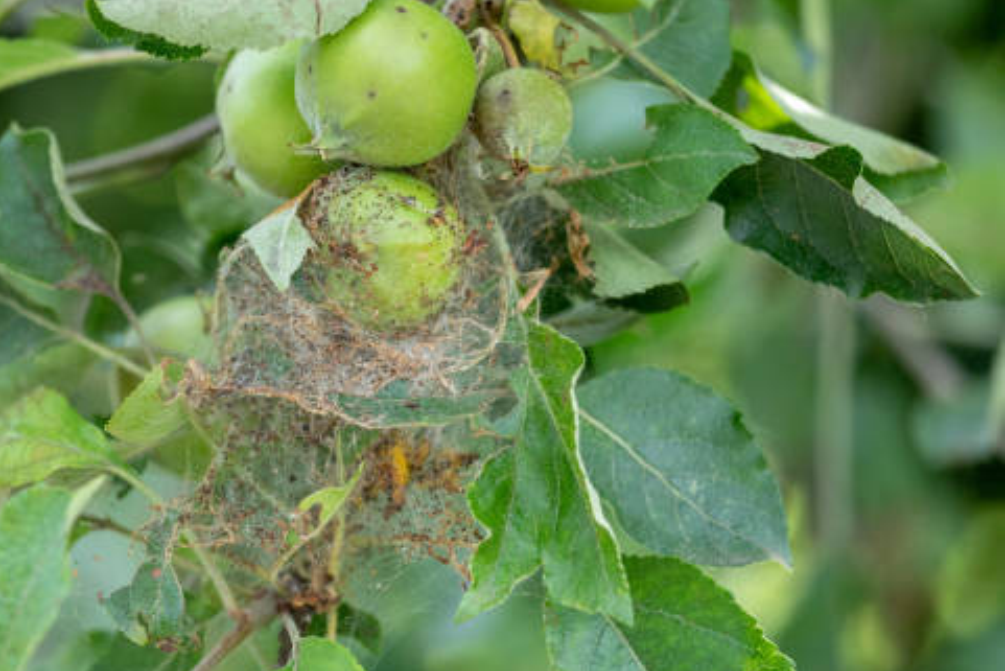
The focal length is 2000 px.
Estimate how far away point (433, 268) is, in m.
0.405
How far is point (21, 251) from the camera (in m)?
0.465
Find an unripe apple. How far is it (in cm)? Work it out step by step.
Position in the image: (387, 84)
Opposite edges: (308, 122), (469, 47)
Span in pixels = √((469 − 308)² + (122 − 47)²) = 178 px
Actual span ≈ 3.5 cm
Depth = focal length × actual span / span in pixels = 2000 × 3.5 / 178 = 39.3 cm
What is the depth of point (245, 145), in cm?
41.7
